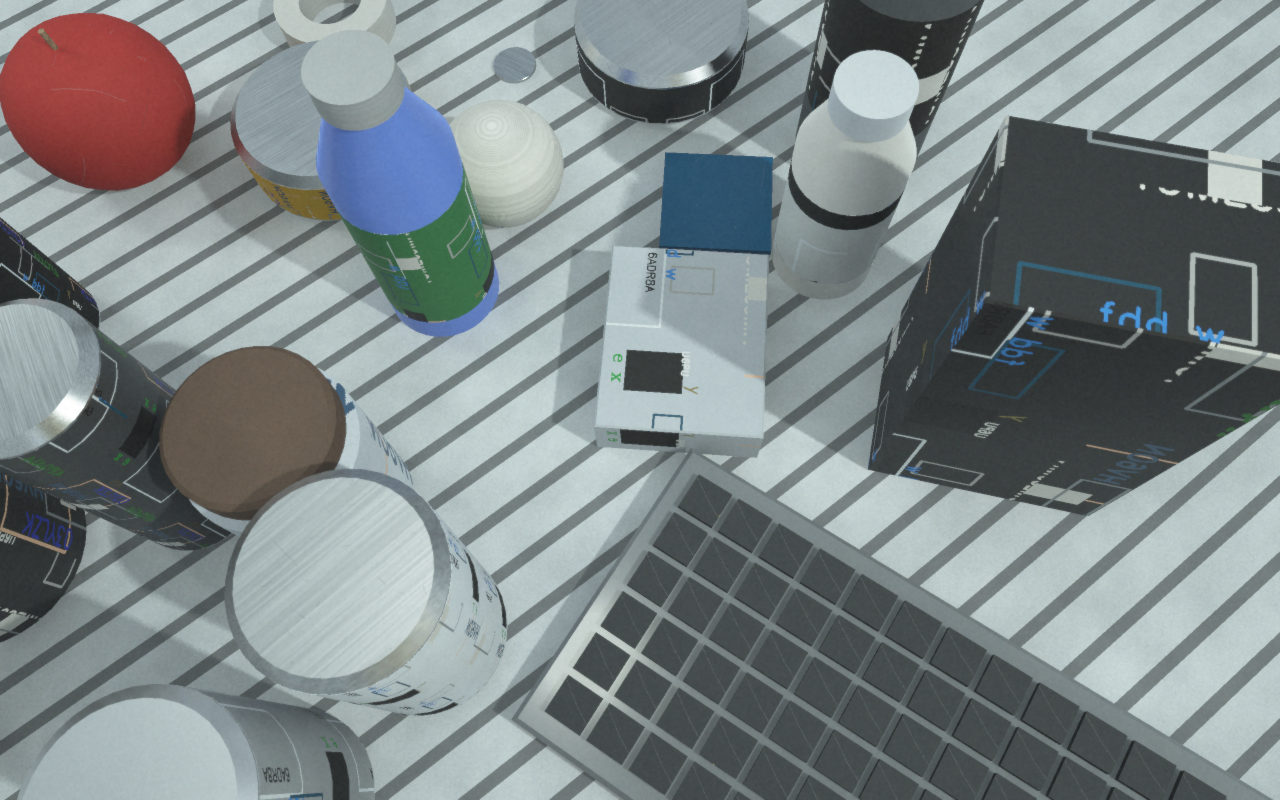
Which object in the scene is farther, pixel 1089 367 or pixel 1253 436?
pixel 1253 436

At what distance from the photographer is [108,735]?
0.851 feet

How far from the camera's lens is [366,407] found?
1.391ft

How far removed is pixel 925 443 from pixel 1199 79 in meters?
0.274

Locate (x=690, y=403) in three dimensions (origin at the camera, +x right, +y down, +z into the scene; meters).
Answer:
(0.021, 0.001, 0.393)

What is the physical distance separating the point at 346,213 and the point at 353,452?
3.51 inches

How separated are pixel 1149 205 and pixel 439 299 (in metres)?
0.265

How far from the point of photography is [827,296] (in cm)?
43.7

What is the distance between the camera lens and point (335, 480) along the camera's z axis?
285 mm

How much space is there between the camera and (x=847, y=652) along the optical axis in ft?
1.200

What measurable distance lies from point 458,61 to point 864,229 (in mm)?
239

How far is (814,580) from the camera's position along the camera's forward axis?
0.376 metres

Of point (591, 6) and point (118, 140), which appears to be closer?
point (118, 140)

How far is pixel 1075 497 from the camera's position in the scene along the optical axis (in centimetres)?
38.3

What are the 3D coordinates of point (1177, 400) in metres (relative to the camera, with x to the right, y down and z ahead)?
(0.163, 0.000, 0.289)

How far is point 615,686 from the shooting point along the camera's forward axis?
36.6 centimetres

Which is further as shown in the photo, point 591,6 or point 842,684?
point 591,6
